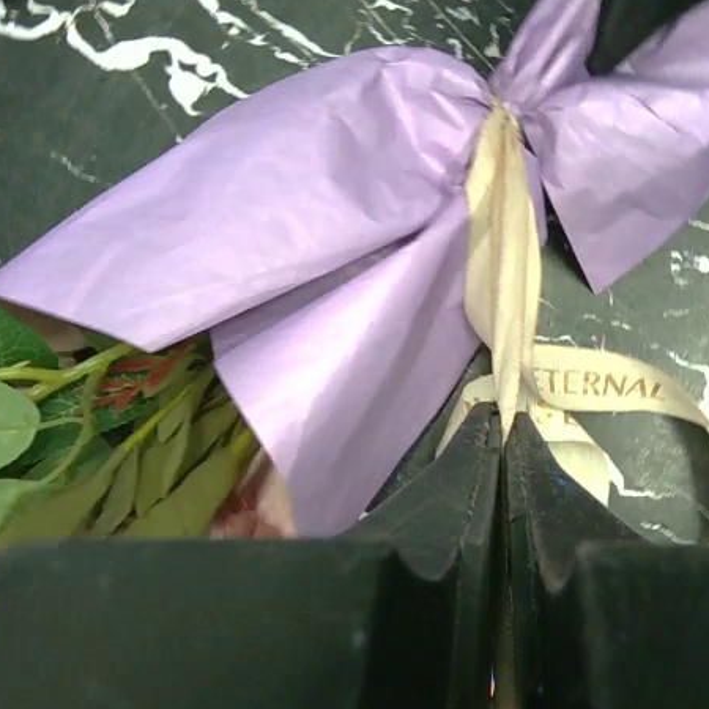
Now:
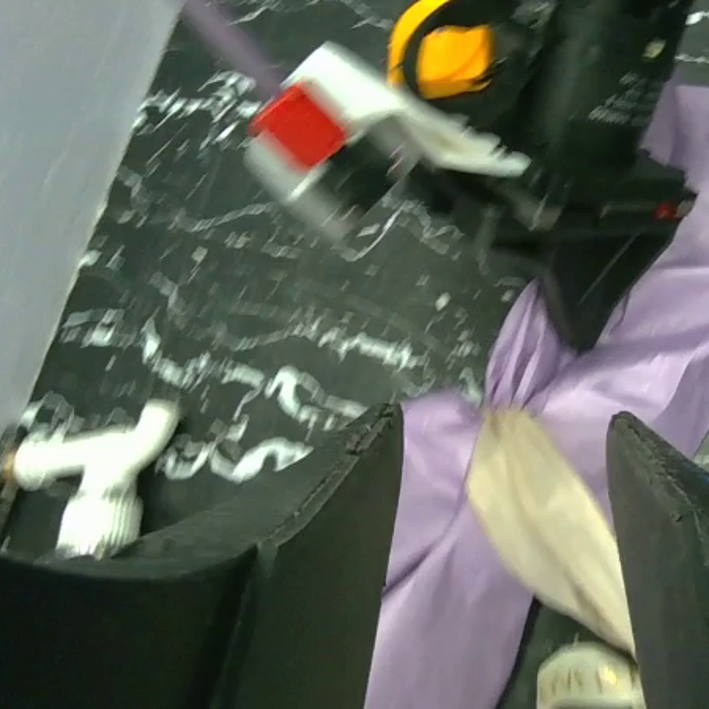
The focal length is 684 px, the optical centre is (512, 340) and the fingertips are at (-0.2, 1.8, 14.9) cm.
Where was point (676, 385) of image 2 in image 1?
out of view
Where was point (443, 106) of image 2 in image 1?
out of view
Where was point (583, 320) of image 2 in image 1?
[624, 29]
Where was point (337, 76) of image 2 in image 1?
out of view
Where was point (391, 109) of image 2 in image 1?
out of view
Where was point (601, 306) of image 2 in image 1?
[647, 21]
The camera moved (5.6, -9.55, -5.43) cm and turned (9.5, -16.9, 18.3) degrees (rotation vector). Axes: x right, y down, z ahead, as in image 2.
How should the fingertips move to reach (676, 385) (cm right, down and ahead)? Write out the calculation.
In image 1: out of view, so can't triangulate
Estimated depth ≈ 28.2 cm
Right of the camera = (x - centre x) × depth / focal length = (676 - 512) × 28.2 / 684 = 6.8 cm
Down from the camera = (y - centre y) × depth / focal length = (385 - 340) × 28.2 / 684 = 1.9 cm
From the fingertips = (right, down, depth) - fingertips = (6.8, 1.9, 28.2) - (-0.2, 1.8, 14.9) = (7.0, 0.1, 13.3) cm
Between the fingers? no
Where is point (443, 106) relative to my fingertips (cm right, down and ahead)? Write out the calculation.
In image 1: out of view, so can't triangulate
Estimated depth ≈ 22.0 cm
Right of the camera = (x - centre x) × depth / focal length = (443 - 512) × 22.0 / 684 = -2.2 cm
Down from the camera = (y - centre y) × depth / focal length = (106 - 340) × 22.0 / 684 = -7.5 cm
From the fingertips = (right, down, depth) - fingertips = (-2.2, -7.5, 22.0) - (-0.2, 1.8, 14.9) = (-2.0, -9.3, 7.1) cm
Between the fingers? no
